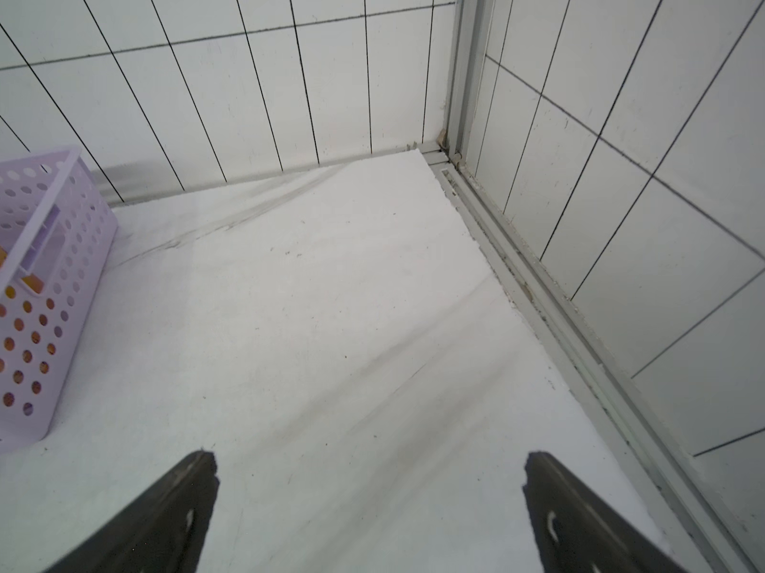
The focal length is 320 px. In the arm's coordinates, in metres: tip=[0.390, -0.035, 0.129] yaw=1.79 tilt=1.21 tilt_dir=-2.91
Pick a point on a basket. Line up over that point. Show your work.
Basket: pixel (36, 335)
Going straight down, the gripper lands at: (380, 532)
Gap right in the image ≈ -0.245 m
Gap up in the image ≈ 0.104 m
Image right, in the arm's axes = (cos(yaw), sin(yaw)) = (cos(1.79), sin(1.79)) = (-0.217, 0.976)
Image up, in the arm's axes = (-sin(yaw), cos(yaw)) = (-0.976, -0.217)
Move = gap right * image right + gap up * image up = -0.245 * (-0.217, 0.976) + 0.104 * (-0.976, -0.217) = (-0.048, -0.262) m
New position = tip + move = (0.390, -0.035) + (-0.048, -0.262) = (0.342, -0.297) m
Distance to move = sqrt((-0.048)^2 + (-0.262)^2) = 0.266 m
Lined up before the move (within 0.02 m)? 0.266 >= 0.02, so no
